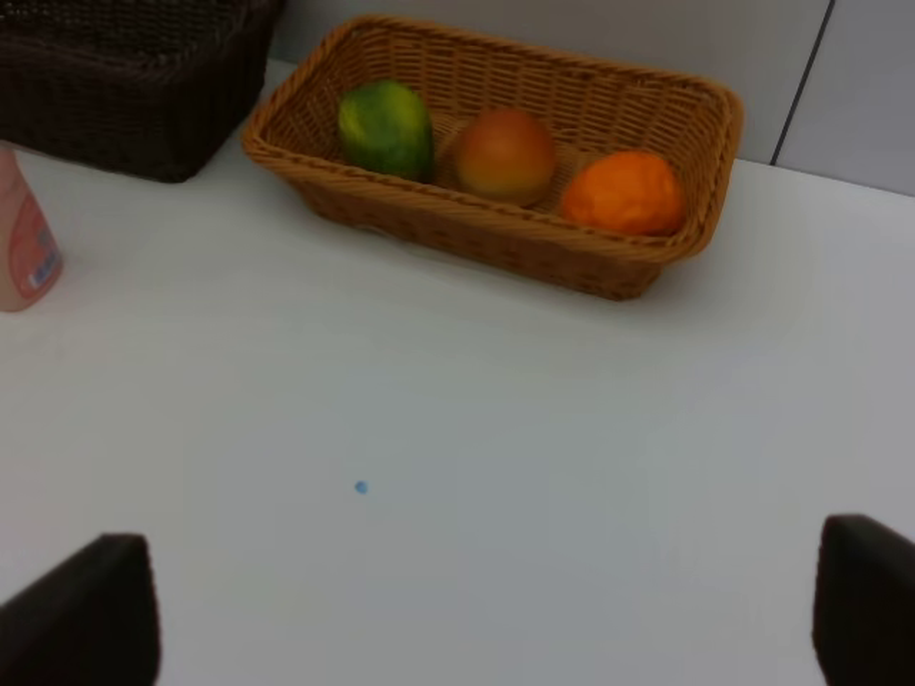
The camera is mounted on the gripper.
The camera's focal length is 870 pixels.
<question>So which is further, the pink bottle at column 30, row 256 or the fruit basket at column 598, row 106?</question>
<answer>The fruit basket is further.</answer>
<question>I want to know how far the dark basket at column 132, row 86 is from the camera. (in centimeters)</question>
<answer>Around 50.7 cm.</answer>
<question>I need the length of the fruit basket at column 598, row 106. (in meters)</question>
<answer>close to 0.281 m</answer>
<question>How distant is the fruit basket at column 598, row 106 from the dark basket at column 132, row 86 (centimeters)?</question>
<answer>29.5 cm</answer>
